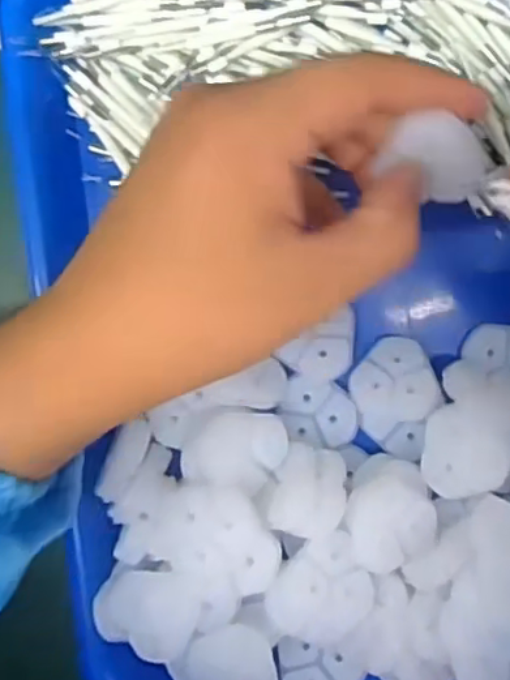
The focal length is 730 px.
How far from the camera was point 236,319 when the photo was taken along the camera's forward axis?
22.2 cm

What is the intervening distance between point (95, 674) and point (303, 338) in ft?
0.53

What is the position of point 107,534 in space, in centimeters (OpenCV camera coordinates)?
(-6.0, 8.1, 32.9)

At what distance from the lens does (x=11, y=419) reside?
22.0 centimetres

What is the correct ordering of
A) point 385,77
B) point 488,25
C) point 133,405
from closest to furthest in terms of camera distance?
1. point 385,77
2. point 133,405
3. point 488,25

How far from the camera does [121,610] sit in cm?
31.7

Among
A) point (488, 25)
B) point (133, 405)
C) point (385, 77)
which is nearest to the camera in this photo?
point (385, 77)

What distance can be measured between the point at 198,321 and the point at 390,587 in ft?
0.51

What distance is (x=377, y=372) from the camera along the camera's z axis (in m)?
0.32

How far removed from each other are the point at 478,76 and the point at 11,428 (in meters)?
0.23

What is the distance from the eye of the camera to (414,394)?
310 mm

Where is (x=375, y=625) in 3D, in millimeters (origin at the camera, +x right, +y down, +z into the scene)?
(50, 113, 302)

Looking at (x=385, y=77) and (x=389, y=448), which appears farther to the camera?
(x=389, y=448)

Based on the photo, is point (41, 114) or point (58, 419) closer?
point (58, 419)

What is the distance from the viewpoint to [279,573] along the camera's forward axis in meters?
0.30

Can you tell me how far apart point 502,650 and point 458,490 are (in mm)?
64

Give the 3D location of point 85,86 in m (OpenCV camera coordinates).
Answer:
(-0.070, -0.107, 0.307)

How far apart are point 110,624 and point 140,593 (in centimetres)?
1.9

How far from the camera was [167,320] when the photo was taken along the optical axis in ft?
0.72

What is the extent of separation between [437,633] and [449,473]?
6.1 cm

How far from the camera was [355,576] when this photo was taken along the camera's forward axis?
30.3cm

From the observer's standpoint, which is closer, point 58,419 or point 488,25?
point 58,419

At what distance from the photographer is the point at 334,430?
12.87 inches
